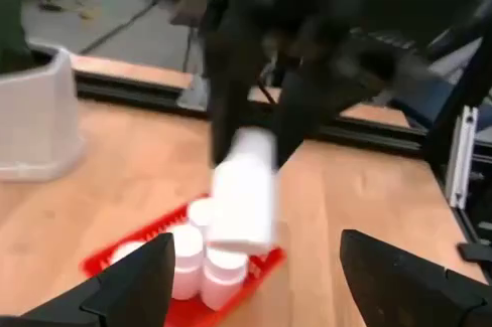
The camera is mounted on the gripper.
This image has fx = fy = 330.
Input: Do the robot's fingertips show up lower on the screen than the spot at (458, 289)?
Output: nope
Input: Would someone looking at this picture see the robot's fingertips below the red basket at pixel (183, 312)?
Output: nope
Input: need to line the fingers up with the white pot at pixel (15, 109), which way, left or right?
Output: left
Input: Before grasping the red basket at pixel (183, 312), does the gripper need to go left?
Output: yep
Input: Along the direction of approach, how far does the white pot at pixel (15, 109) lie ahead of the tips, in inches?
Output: around 10.5 in
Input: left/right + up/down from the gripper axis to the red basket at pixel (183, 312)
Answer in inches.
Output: 2.0 in left / 6.6 in down
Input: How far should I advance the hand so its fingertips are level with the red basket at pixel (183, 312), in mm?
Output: around 155 mm
